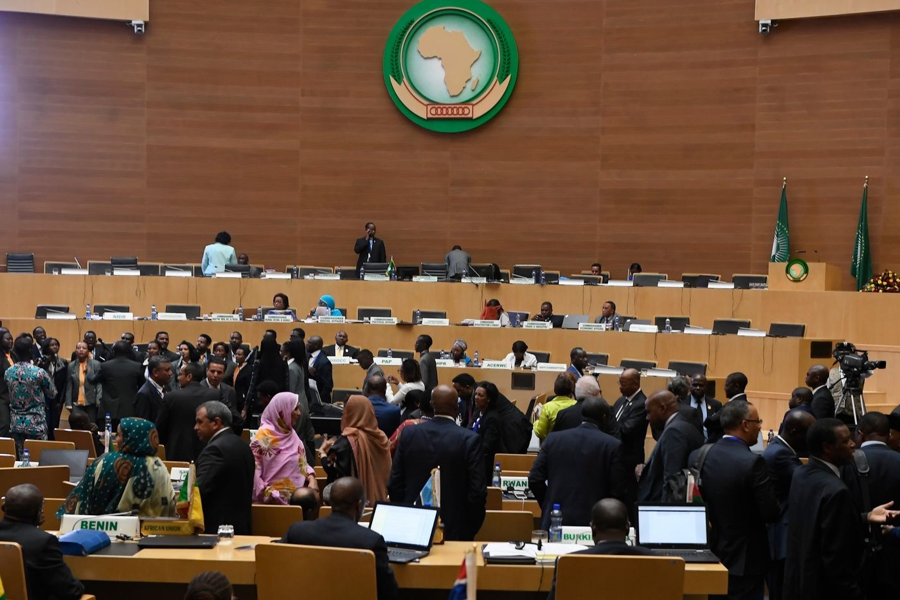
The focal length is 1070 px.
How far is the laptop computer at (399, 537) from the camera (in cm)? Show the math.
Opposite edges: (368, 526), (436, 526)
True size ≈ 31.6 cm
Apparent size = 436 − 368 = 68 px
Distance = focal length × true size ÷ apparent size = 1070 × 31.6 ÷ 68 = 497.2 cm
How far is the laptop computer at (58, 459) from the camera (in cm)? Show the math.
Opposite edges: (38, 463), (87, 463)
True size ≈ 30.7 cm
Apparent size = 87 − 38 = 49 px
Distance = focal length × true size ÷ apparent size = 1070 × 30.7 ÷ 49 = 670.4 cm
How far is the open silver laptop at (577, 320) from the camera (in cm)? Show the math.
Opposite edges: (562, 320), (589, 321)
True size ≈ 33.2 cm
Apparent size = √((589 − 562)² + (321 − 320)²) = 27 px
Distance = focal length × true size ÷ apparent size = 1070 × 33.2 ÷ 27 = 1315.7 cm
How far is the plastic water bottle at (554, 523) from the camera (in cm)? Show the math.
Opposite edges: (556, 503), (555, 542)
True size ≈ 19.0 cm
Apparent size = √((556 − 555)² + (542 − 503)²) = 39 px
Distance = focal length × true size ÷ apparent size = 1070 × 19.0 ÷ 39 = 521.3 cm
